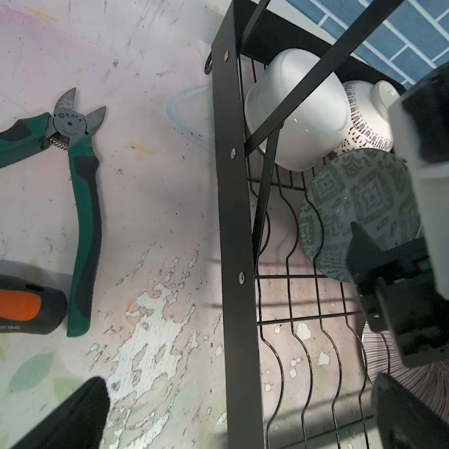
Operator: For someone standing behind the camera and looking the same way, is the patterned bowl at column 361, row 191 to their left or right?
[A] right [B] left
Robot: A
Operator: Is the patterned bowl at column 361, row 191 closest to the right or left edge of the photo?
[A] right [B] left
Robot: A
